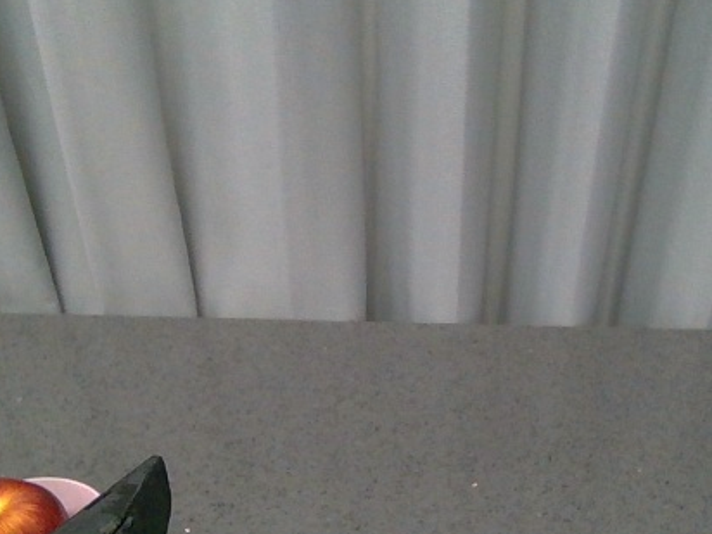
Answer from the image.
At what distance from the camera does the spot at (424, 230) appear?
around 26.5 inches
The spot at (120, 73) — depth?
around 23.5 inches
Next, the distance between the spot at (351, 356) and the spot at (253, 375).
around 3.6 inches
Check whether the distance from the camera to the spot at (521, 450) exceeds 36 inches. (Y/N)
N
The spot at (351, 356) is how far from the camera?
around 25.3 inches
